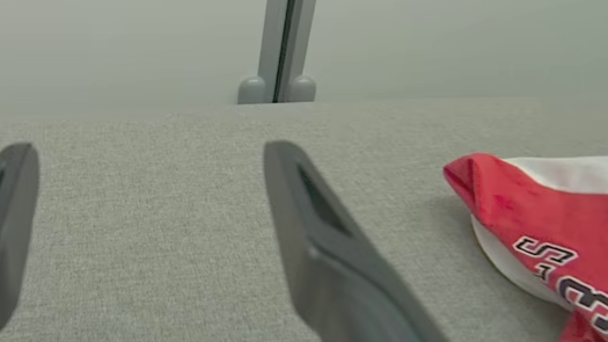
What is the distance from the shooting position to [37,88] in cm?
72.0

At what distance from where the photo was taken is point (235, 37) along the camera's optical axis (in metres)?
0.78

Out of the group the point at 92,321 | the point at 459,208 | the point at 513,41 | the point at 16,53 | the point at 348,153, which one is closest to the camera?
the point at 92,321

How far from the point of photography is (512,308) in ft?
1.05

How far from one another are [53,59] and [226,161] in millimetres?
438

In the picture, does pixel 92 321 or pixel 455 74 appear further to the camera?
pixel 455 74

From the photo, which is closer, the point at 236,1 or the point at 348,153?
the point at 348,153

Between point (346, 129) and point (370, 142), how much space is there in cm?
2.5

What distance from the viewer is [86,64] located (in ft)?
2.38

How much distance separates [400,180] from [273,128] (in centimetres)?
10.7

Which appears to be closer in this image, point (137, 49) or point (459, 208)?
point (459, 208)

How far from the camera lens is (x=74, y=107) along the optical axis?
2.473 feet

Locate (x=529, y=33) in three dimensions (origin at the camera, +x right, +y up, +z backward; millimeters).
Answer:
(329, 208, -924)

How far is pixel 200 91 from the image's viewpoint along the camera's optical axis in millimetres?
807

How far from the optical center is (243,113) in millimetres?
474

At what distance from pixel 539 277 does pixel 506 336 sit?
0.03m

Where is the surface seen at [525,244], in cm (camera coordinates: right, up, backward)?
(10.5, -3.5, -31.2)

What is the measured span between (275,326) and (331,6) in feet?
1.97

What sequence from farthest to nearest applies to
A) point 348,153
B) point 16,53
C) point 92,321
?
1. point 16,53
2. point 348,153
3. point 92,321

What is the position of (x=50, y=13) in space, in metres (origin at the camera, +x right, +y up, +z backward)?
(-0.320, 0.202, -0.669)

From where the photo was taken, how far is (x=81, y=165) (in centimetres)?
36.7

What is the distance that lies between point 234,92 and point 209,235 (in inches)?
20.46

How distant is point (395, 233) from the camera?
352 mm
